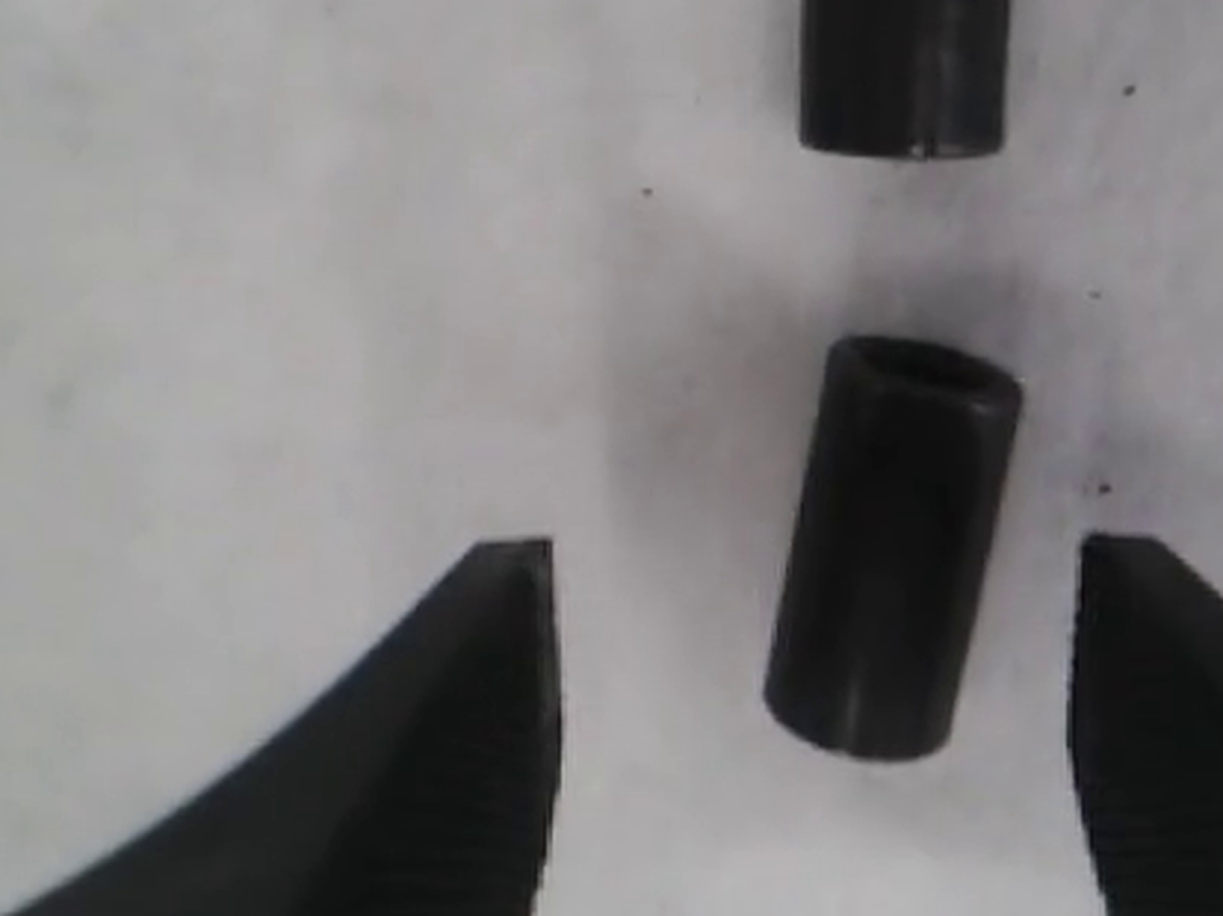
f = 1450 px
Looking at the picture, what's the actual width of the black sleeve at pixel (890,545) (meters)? about 0.017 m
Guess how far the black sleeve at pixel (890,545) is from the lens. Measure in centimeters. about 12.7 cm
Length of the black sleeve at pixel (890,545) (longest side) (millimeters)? about 37 mm
